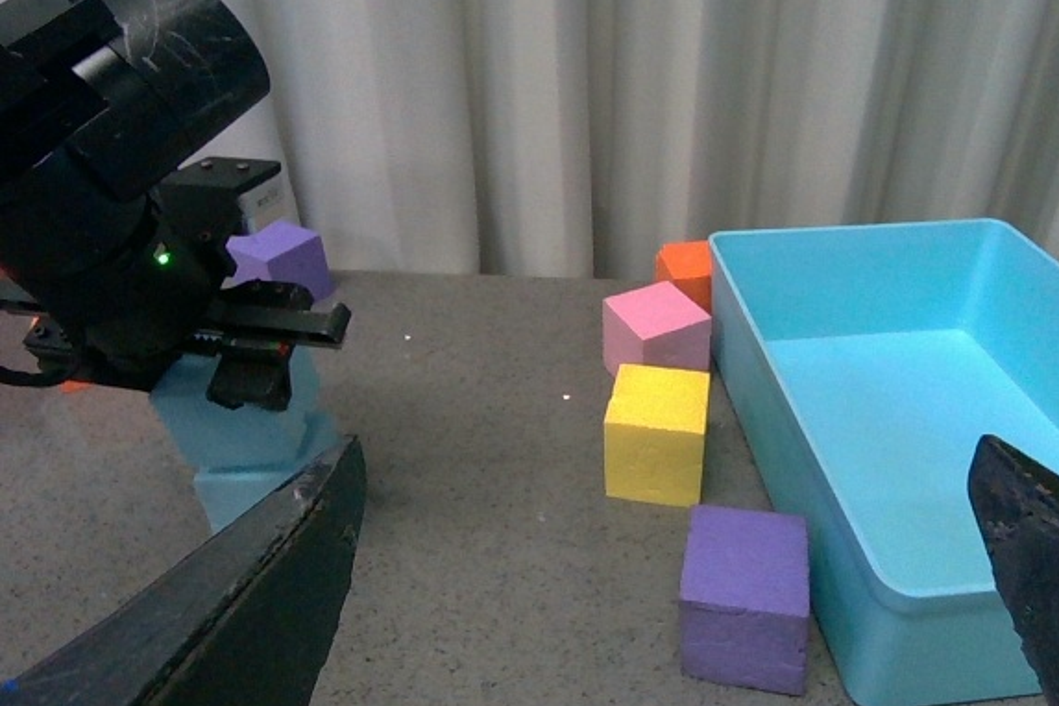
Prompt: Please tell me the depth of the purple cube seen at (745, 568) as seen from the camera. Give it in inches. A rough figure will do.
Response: 14 in.

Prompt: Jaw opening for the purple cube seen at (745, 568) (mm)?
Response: 58 mm.

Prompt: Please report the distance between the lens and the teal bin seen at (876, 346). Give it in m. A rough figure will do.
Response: 0.60 m.

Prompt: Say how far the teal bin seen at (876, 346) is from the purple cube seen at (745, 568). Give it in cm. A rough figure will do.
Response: 31 cm.

